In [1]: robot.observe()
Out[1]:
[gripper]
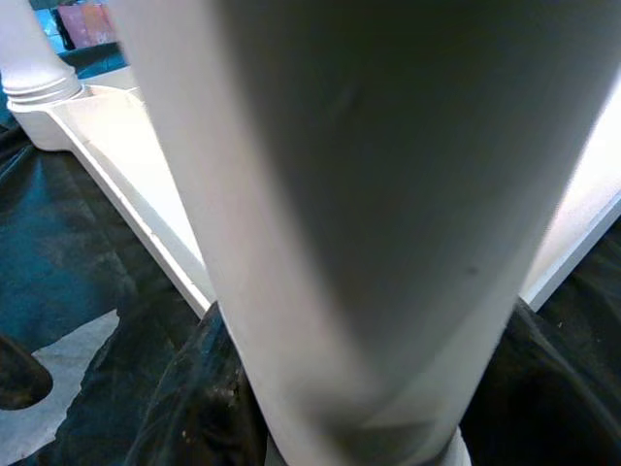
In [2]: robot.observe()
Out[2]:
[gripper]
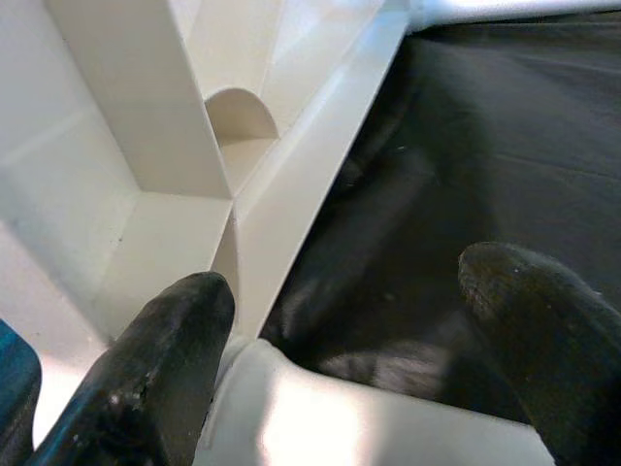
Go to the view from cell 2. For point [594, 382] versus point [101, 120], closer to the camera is point [594, 382].
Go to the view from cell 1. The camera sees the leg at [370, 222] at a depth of 4.9cm.
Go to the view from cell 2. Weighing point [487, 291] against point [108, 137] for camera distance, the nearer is point [487, 291].
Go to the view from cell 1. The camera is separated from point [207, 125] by 4.8cm.
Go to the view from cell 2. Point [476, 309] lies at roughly 9.7cm from the camera.
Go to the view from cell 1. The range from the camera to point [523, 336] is 6.2cm.
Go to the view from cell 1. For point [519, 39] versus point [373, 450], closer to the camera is point [519, 39].
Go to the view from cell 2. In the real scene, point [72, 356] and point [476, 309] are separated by 9.7cm, point to point.
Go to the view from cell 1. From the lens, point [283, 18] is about 3.8cm away.
